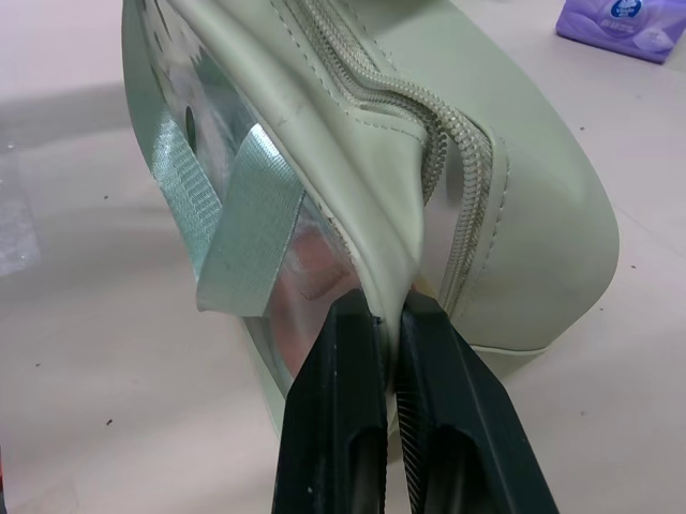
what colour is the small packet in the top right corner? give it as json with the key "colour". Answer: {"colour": "purple"}
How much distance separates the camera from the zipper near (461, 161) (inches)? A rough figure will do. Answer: about 4 in
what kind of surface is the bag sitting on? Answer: a plain, pale tabletop
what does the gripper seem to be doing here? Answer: it's pinching the edge of a bag next to its zip, maybe to open or close it.
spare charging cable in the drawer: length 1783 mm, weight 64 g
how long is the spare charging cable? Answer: 1783 mm
